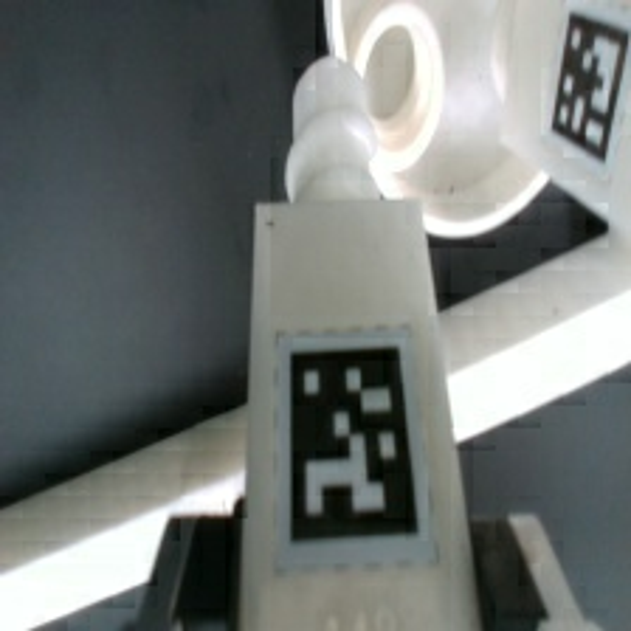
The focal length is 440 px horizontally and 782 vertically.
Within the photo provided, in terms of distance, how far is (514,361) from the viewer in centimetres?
18.5

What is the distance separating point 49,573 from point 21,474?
4.0cm

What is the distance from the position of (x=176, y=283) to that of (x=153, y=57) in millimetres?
54

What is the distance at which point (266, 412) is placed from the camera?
0.244ft

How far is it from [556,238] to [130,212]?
188 mm

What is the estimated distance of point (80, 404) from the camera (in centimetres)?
20.6

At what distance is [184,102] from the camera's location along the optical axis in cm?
17.8

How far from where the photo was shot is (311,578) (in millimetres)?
66

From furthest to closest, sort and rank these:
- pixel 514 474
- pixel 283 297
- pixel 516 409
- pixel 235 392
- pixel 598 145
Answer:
1. pixel 514 474
2. pixel 235 392
3. pixel 516 409
4. pixel 598 145
5. pixel 283 297

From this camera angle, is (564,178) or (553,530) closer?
(564,178)

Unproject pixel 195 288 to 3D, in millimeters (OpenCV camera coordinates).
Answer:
(-55, -5, 198)

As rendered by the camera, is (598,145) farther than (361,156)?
Yes

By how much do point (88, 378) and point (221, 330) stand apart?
0.201 ft

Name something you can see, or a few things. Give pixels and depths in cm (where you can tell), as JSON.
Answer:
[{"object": "held leg", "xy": [345, 395]}, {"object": "seat", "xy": [480, 176], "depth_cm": 18.5}]

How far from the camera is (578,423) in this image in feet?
0.77

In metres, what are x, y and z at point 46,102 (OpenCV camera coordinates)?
(-0.106, -0.045, 0.173)

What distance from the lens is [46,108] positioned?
0.569 ft

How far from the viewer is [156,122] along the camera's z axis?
0.586 feet
